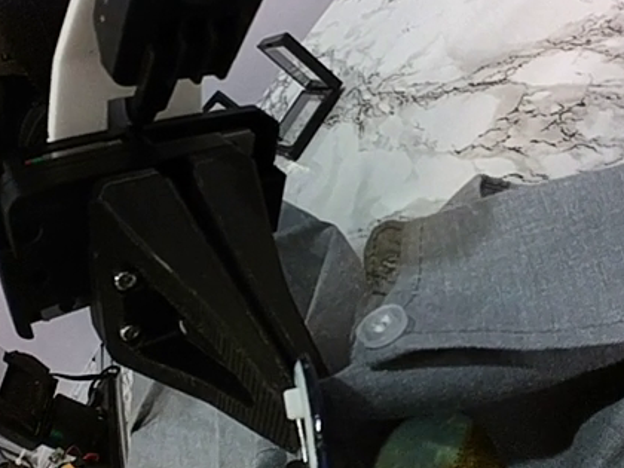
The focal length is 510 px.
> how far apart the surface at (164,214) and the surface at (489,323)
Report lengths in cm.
Going straight from the surface at (164,214) to the surface at (489,323) covers 8.1 cm.
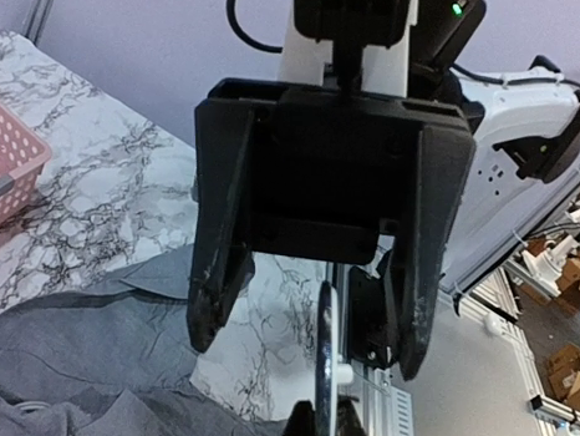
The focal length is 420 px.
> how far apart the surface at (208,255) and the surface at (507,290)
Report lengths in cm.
Going straight from the surface at (208,255) to the surface at (507,290) covers 118.0 cm.
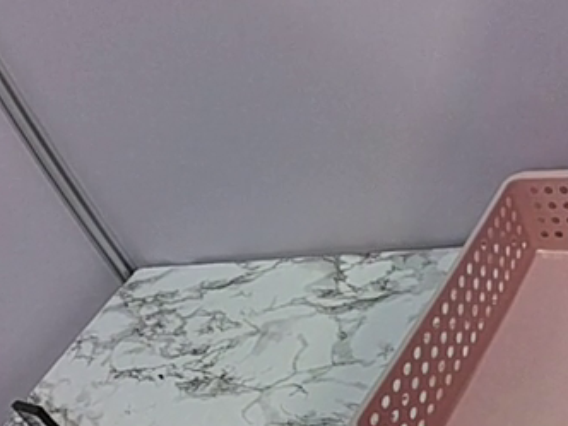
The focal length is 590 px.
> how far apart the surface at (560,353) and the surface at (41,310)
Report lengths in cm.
Going straight from the surface at (560,353) to the surface at (41,310) covers 75.4 cm.
